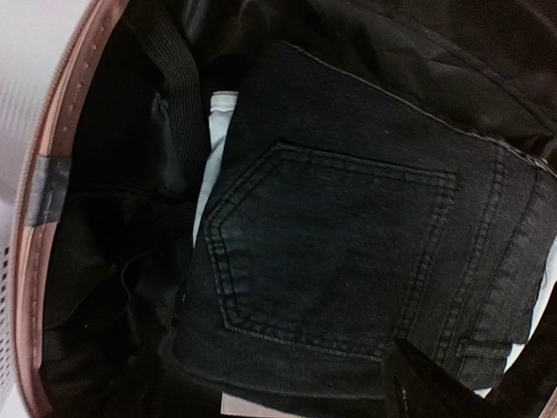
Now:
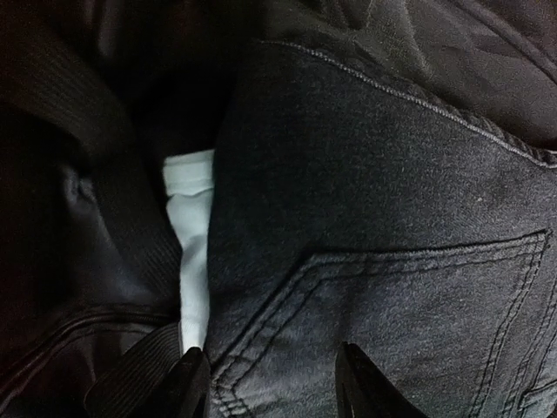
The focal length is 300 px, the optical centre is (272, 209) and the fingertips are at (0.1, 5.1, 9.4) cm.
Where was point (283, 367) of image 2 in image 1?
[253, 217]
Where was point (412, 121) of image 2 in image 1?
[343, 83]
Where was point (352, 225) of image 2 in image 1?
[302, 130]
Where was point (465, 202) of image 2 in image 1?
[375, 131]
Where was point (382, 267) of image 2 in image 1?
[319, 160]
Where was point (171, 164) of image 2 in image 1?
[216, 94]
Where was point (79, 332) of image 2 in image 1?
[130, 195]
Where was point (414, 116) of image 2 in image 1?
[345, 81]
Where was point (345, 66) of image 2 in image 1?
[309, 54]
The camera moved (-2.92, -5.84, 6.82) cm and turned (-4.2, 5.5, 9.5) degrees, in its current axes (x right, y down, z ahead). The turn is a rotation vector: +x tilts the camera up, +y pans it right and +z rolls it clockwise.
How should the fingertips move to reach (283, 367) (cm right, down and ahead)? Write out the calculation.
In image 1: (253, 217)
Lens distortion: too large to triangulate
Depth ≈ 9.0 cm
Right of the camera ≈ 0.4 cm
Down from the camera ≈ 5.2 cm
From the fingertips = (right, down, depth) − fingertips = (0.4, 5.2, 9.0) − (0.1, 5.1, 9.4) = (0.3, 0.1, -0.4) cm
Would closing now pinch that exact spot? yes
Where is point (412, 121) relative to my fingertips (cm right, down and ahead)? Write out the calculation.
In image 1: (343, 83)
Lens distortion: noticeable, but triangulation still works here
Corrected for the turn = (343, 83) rotated by (4.2, -5.5, -9.5) degrees = (291, 50)
Parallax in x = 291 − 412 = -121 px
Pixels from centre = 291 − 272 = 19 px
Depth = (focal length × move right − pixels from centre × move ahead) ÷ parallax = (300 × (-2.92) − 19 × 6.82) ÷ (-121) = (-876 − 129.58) ÷ (-121) = -1005.58 ÷ (-121) = 8.3 cm
Right of the camera ≈ 4.3 cm
Down from the camera ≈ -2.7 cm
From the fingertips = (right, down, depth) − fingertips = (4.3, -2.7, 8.3) − (0.1, 5.1, 9.4) = (4.2, -7.8, -1.1) cm
Would closing now pinch that exact spot? no
